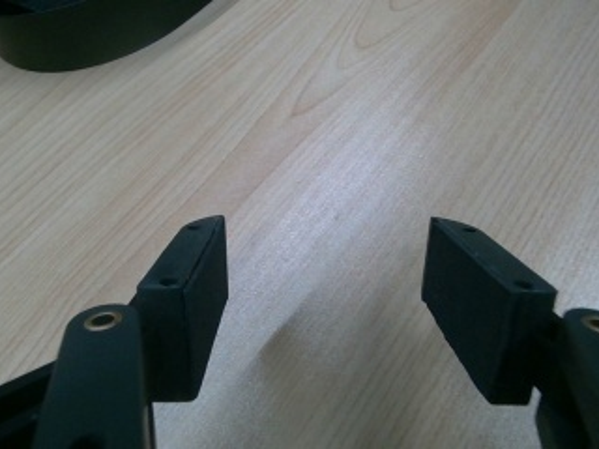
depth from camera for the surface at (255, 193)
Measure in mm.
149 mm from the camera.
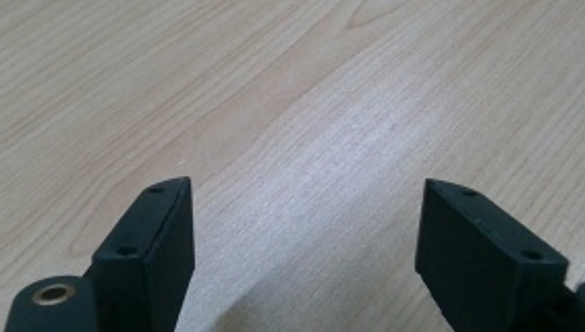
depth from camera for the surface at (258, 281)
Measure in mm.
120 mm from the camera.
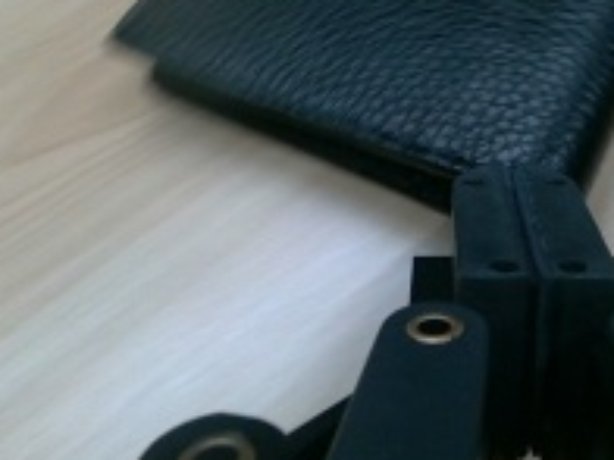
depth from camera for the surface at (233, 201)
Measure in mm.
137 mm from the camera.
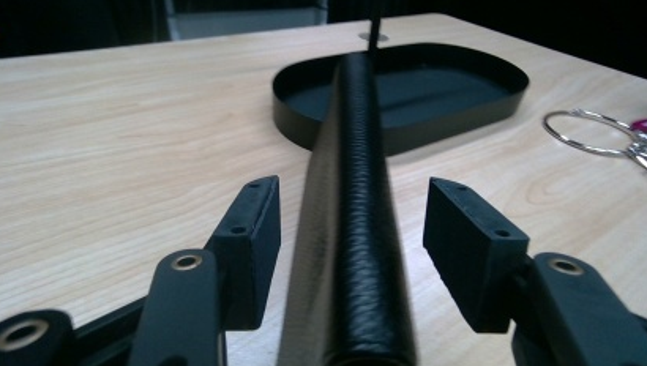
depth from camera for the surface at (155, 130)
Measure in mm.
298 mm from the camera.
